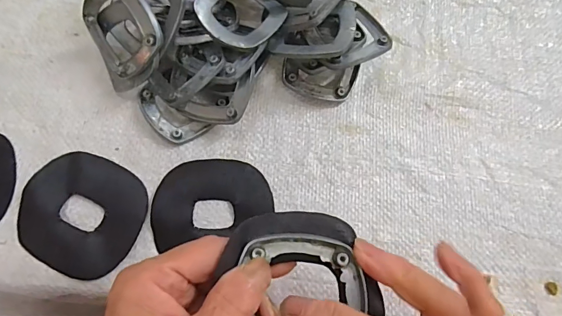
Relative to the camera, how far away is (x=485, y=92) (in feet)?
1.057

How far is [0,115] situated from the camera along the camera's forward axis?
0.286 metres

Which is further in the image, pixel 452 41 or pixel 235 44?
pixel 452 41

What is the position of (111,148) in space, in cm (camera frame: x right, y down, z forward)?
(-12.2, -0.7, 28.7)

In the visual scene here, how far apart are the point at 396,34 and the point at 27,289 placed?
32.8 centimetres

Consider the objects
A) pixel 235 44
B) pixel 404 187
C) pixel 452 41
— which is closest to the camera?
pixel 235 44

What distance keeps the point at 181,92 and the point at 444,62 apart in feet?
0.678

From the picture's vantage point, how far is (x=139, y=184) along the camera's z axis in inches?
11.10

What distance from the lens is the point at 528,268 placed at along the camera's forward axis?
29.5cm

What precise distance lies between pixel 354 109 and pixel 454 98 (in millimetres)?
79

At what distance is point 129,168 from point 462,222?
0.238 m

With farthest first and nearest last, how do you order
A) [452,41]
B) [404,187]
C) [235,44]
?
[452,41] → [404,187] → [235,44]

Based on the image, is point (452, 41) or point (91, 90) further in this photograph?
point (452, 41)

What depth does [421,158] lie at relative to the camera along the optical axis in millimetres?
308

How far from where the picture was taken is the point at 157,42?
255 mm

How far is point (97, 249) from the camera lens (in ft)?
0.881

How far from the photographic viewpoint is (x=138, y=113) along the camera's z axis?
29.3 centimetres

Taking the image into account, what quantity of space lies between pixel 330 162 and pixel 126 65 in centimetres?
16.2

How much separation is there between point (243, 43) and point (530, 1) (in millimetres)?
254

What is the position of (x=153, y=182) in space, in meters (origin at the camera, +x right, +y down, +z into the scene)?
(-0.090, 0.017, 0.283)

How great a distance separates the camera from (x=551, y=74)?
33.2cm

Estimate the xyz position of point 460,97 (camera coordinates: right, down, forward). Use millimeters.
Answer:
(138, -48, 319)
